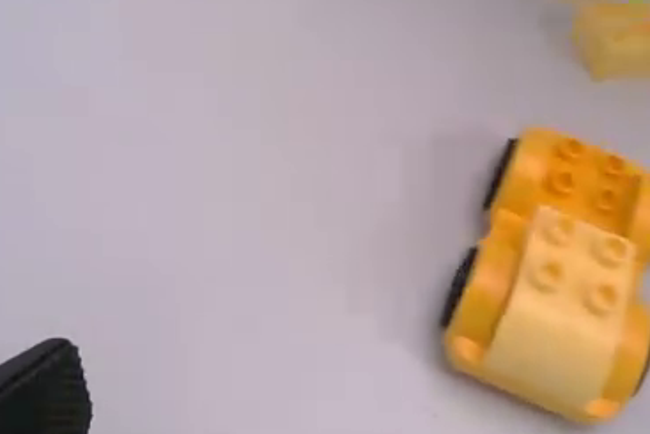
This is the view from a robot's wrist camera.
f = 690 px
Query: For a time-of-flight sensor at the lens, would the small yellow block at column 626, row 36 or the car return its echo later? Answer the car or the small yellow block at column 626, row 36.
Result: The small yellow block
Query: Discarding the one that sits lower in the picture, which of the small yellow block at column 626, row 36 or the car is kept?
Result: The small yellow block
Query: Rotating the image by a full turn, which half holds the car, left or right?
Result: Right
Query: From the point of view of a person staring straight into this camera, is the small yellow block at column 626, row 36 toward their right or left?
Result: Left
